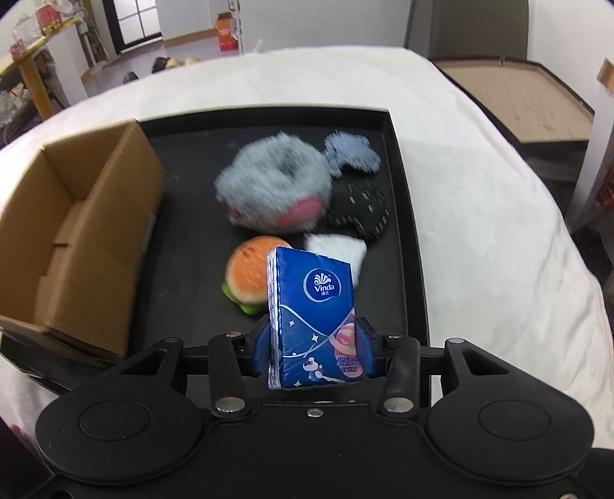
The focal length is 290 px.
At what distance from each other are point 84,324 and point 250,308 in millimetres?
123

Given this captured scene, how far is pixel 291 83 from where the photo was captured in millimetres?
412

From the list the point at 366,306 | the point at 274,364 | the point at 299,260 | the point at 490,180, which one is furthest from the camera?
the point at 490,180

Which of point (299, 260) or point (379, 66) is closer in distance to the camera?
point (299, 260)

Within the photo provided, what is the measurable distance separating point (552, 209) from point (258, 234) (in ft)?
1.10

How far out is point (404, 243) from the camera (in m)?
0.23

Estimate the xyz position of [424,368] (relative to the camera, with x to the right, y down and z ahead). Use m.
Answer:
(0.038, 0.041, 0.090)

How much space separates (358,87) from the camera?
0.40 meters

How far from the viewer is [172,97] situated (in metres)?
0.41

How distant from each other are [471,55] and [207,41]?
2184 millimetres

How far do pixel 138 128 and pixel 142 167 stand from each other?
36 mm

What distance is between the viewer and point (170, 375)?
6.6 cm

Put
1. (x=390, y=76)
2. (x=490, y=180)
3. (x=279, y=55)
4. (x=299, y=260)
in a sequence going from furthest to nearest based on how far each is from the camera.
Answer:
(x=279, y=55), (x=390, y=76), (x=490, y=180), (x=299, y=260)

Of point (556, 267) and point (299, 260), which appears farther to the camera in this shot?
point (556, 267)

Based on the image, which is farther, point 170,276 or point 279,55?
point 279,55

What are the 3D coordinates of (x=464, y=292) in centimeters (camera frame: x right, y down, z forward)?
(12.6, 3.4, 21.9)

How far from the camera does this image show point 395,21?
1131 mm

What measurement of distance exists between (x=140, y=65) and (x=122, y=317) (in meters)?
2.49

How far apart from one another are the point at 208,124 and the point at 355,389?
0.33m

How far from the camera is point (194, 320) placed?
0.675ft

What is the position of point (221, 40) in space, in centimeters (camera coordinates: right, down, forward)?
(-66.0, -148.7, 152.2)

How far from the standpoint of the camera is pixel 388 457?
0.04m

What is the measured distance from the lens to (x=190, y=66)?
48.6 cm
